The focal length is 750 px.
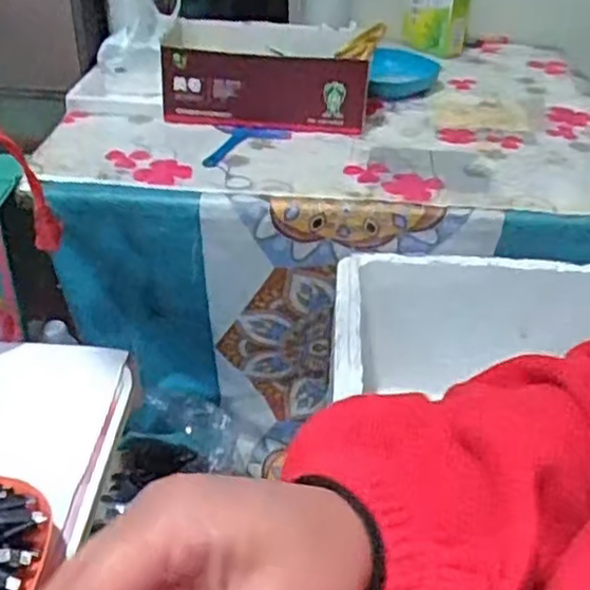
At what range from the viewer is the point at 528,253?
816 mm

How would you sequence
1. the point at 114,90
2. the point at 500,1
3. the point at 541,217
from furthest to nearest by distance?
the point at 500,1 → the point at 114,90 → the point at 541,217

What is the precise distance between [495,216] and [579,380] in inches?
17.76

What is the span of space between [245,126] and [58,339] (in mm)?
423

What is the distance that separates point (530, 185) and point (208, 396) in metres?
0.481

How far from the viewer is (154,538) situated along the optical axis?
22.8cm

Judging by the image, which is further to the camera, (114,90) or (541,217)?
(114,90)

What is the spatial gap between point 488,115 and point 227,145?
34.6 cm

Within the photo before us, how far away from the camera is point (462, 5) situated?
3.870ft

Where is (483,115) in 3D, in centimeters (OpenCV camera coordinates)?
(24.4, -23.1, 98.7)

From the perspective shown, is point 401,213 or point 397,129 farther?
point 397,129

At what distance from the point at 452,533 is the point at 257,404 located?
761 mm

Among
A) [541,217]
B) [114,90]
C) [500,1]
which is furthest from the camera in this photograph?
[500,1]

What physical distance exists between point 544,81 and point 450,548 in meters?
1.003

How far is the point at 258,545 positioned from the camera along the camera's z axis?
241 mm

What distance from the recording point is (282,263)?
84.3cm

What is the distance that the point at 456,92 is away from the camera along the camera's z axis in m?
1.069

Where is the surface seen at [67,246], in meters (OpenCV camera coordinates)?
(-0.257, -0.054, 0.845)

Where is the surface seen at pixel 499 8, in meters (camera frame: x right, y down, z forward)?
(0.318, -0.443, 1.195)

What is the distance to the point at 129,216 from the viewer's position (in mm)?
810

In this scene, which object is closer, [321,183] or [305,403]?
[321,183]

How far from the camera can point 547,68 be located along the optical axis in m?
1.190

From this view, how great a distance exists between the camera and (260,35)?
99.0 cm
